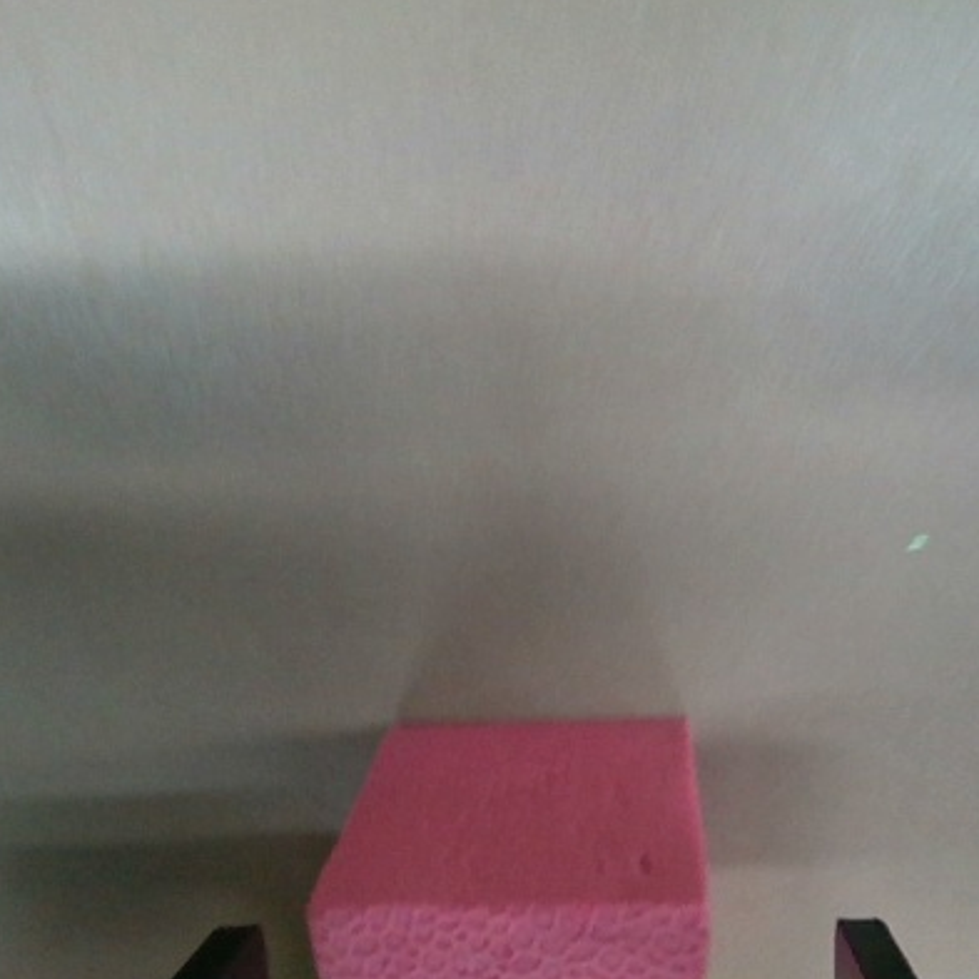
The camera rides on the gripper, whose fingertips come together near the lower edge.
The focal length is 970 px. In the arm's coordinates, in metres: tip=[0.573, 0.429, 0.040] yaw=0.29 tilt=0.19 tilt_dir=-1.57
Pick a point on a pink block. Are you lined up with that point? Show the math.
Pink block: pixel (524, 937)
Going straight down, the gripper lands at: (553, 940)
Offset right in the image ≈ -0.001 m
Offset up in the image ≈ 0.018 m
Image right, in the arm's axes = (cos(yaw), sin(yaw)) = (cos(0.29), sin(0.29)) = (0.958, 0.286)
Image up, in the arm's axes = (-sin(yaw), cos(yaw)) = (-0.286, 0.958)
Move = offset right × image right + offset up × image up = -0.001 × (0.958, 0.286) + 0.018 × (-0.286, 0.958) = (-0.006, 0.017) m
Goal = tip + move = (0.573, 0.429) + (-0.006, 0.017) = (0.567, 0.446) m
Distance to move = √((-0.006)² + 0.017²) = 0.018 m
Lined up (within 0.02 m)? 0.018 < 0.02, so yes
